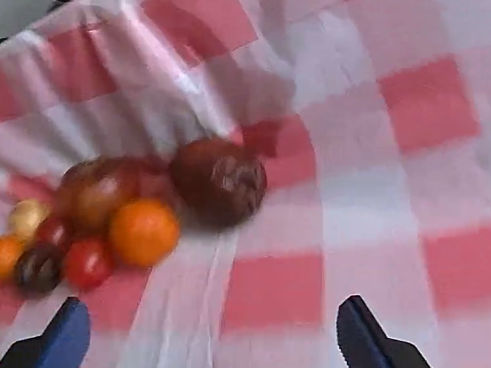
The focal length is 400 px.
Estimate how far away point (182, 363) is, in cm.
19.6
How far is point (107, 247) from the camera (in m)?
0.264
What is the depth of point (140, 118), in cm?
27.5
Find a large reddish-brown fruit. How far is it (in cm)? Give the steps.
Pixel: (217, 177)
Endpoints: (185, 145), (254, 213)
Size in pixels = sqrt((254 - 185)^2 + (213 - 145)^2) = 97 px
Actual size ≈ 6.3 cm
Distance = focal length * actual size / size in pixels = 400 * 6.3 / 97 = 26.0 cm
